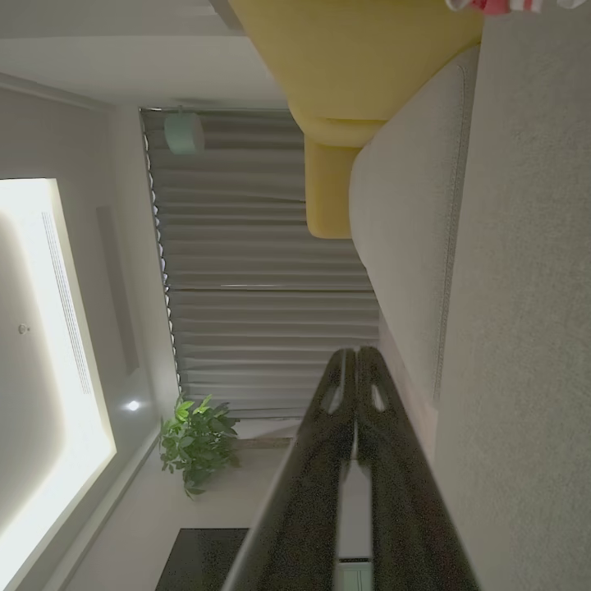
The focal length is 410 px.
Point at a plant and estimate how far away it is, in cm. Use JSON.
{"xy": [197, 437], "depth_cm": 333.3}
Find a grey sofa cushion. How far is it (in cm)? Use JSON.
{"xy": [419, 251], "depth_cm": 64.3}
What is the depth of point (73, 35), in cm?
149.4
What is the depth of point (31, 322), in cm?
261.1
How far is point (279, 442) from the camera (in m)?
3.62
